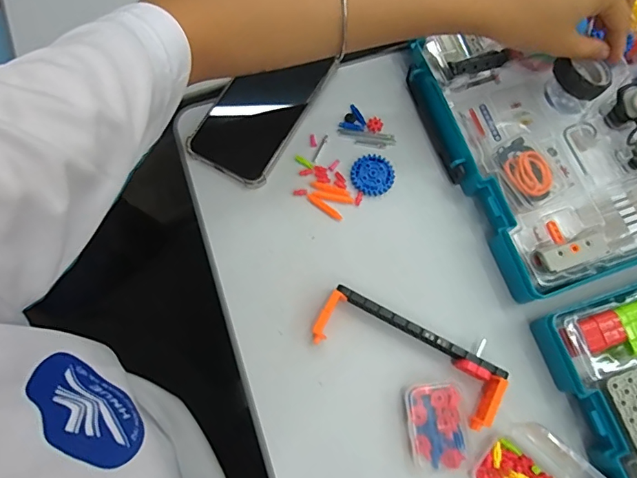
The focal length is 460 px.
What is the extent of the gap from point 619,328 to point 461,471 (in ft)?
0.54

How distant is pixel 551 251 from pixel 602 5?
0.19 metres

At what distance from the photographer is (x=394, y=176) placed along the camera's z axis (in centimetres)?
42.6

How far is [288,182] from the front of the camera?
42.8 centimetres

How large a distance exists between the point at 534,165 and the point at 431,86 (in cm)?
11.9

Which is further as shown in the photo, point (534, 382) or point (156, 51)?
point (534, 382)

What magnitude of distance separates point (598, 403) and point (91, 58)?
407 mm

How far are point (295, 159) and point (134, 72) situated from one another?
18.5cm

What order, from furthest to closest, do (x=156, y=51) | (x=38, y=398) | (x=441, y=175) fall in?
1. (x=441, y=175)
2. (x=156, y=51)
3. (x=38, y=398)

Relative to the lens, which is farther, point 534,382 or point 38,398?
point 534,382

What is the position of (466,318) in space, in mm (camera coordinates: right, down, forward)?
(126, 67, 389)

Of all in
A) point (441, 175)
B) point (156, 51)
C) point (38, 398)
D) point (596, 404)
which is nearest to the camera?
point (38, 398)

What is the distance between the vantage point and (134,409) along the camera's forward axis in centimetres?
27.0

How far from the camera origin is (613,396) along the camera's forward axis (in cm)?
33.6

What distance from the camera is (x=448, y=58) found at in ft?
1.41

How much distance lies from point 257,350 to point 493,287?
0.21m

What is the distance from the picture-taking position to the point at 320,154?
0.44 meters

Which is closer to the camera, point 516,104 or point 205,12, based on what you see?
point 205,12

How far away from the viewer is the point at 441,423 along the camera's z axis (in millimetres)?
355

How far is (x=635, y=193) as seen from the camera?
1.362 feet

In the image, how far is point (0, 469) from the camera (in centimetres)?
18.5

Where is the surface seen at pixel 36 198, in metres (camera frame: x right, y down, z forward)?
(-0.133, -0.019, 0.221)

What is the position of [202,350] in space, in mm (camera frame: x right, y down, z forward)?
(-139, 134, 559)
